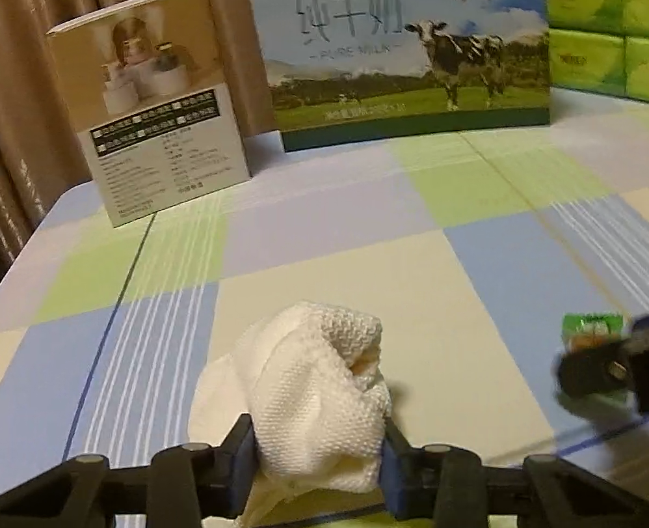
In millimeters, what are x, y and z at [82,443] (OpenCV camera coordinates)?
(-121, 87, 210)

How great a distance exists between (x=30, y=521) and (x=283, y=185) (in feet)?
1.22

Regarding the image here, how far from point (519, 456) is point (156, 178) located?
35.6cm

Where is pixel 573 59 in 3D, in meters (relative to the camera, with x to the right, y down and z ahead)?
(0.312, -0.264, 0.519)

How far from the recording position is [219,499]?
0.319 ft

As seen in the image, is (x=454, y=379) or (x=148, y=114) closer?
(x=454, y=379)

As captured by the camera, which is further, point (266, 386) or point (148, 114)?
point (148, 114)

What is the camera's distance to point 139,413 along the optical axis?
0.22 meters

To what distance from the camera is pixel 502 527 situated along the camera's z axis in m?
0.14

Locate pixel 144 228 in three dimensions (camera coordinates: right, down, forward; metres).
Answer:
(-0.152, -0.032, 0.395)

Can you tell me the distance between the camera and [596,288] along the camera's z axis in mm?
241

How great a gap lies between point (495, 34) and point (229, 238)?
1.005 feet

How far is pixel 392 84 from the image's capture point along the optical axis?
43.6 centimetres

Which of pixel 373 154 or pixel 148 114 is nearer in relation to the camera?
pixel 148 114

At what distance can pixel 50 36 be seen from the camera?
315 millimetres

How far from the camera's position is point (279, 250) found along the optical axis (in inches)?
12.80

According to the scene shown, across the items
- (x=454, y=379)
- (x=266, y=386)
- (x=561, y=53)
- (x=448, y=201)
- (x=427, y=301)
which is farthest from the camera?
(x=561, y=53)

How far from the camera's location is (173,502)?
0.07 m

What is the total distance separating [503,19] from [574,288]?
28.4 centimetres

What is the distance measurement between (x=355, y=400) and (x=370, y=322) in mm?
42

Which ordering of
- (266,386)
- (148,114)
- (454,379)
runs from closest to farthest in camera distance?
(266,386) → (454,379) → (148,114)

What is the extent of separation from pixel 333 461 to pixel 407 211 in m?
0.24

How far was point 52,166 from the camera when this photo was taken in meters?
1.26
